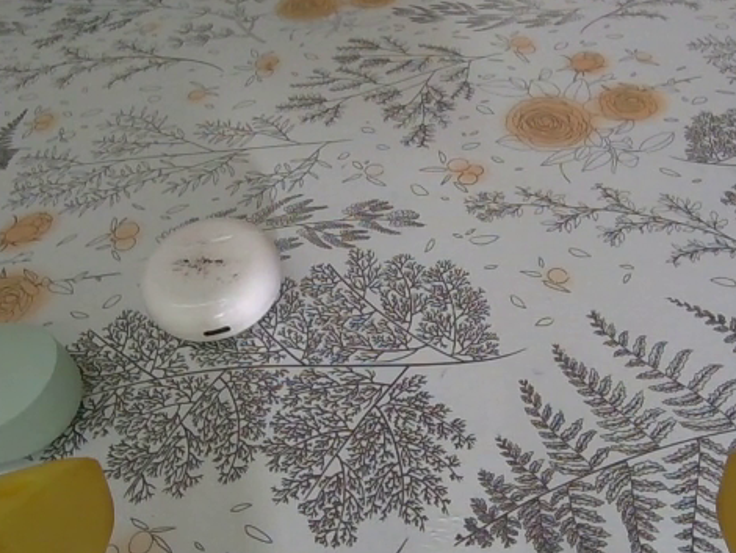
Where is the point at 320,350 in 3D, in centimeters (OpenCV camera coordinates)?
(-1.6, 2.5, 21.2)

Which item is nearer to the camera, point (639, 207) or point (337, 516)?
point (337, 516)

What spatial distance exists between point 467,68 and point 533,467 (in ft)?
0.700

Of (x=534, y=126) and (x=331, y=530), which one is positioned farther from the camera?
(x=534, y=126)

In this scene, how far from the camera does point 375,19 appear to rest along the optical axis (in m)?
0.356

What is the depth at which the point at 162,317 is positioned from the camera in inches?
8.30

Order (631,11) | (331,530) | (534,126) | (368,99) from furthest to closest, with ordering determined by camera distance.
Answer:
(631,11) → (368,99) → (534,126) → (331,530)

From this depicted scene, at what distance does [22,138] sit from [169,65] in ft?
0.279

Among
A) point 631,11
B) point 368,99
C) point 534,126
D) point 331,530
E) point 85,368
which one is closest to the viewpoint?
point 331,530

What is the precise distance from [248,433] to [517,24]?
268mm

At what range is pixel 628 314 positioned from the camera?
20.6 cm

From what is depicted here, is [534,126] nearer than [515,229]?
No

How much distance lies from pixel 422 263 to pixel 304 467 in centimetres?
8.6

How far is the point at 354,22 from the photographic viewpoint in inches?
13.97

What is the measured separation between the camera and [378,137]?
0.928 ft

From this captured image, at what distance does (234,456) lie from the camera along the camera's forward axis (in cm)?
19.0

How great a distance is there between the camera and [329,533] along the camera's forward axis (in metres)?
0.172

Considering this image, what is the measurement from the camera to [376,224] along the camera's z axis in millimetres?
247

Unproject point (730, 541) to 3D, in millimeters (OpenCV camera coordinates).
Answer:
(55, 40, 90)

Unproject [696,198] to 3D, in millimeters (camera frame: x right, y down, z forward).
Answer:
(133, -32, 237)

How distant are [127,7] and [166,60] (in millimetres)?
81

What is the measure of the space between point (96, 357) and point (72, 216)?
3.15 inches

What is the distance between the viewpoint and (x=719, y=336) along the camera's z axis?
0.196 metres
